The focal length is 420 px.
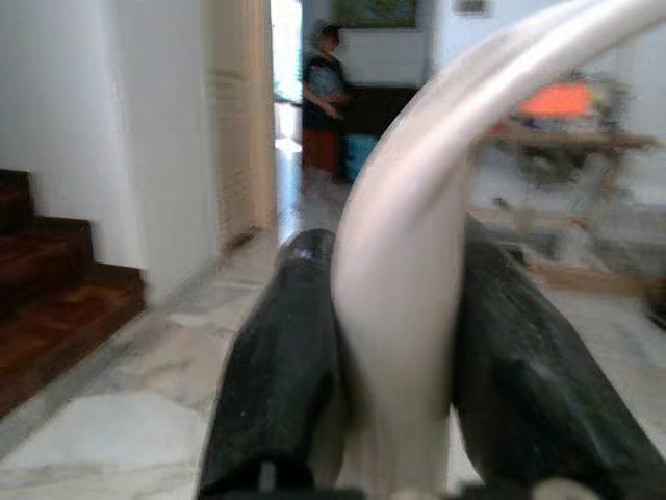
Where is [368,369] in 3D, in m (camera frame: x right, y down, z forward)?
(0.006, 0.020, 0.066)

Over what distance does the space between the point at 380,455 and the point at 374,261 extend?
1.47 inches

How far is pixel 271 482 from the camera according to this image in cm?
7.2

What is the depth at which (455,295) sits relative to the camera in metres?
0.06

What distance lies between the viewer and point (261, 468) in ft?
0.23

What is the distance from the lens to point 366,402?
69 millimetres

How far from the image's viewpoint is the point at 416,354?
0.211 ft

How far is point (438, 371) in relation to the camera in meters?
0.07

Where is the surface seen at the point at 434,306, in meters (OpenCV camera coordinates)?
(0.015, 0.009, 0.062)

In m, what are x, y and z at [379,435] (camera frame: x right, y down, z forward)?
(0.008, 0.033, 0.071)

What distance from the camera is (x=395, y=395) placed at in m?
0.07

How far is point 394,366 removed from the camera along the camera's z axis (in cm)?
6.5

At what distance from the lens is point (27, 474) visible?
921 mm

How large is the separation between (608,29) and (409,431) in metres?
0.09

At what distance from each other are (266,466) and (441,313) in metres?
0.04
